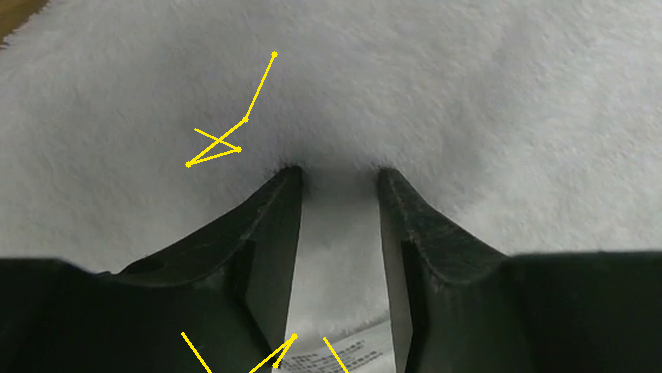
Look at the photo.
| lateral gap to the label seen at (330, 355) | left: 5 millimeters |
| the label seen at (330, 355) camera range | 179 millimeters |
